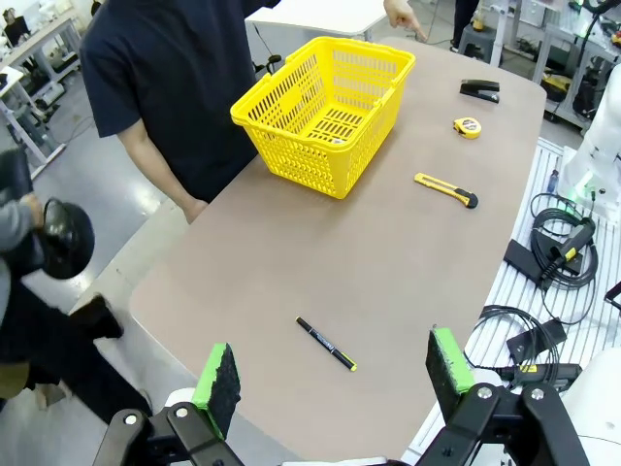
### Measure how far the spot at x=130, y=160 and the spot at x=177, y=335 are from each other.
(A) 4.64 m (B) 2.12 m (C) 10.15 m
(B) 2.12 m

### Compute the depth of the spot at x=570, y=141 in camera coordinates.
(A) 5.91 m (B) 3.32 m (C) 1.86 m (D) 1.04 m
(C) 1.86 m

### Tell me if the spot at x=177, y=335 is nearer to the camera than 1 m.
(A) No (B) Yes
(B) Yes

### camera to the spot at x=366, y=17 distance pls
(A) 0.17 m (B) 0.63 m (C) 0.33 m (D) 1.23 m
(D) 1.23 m

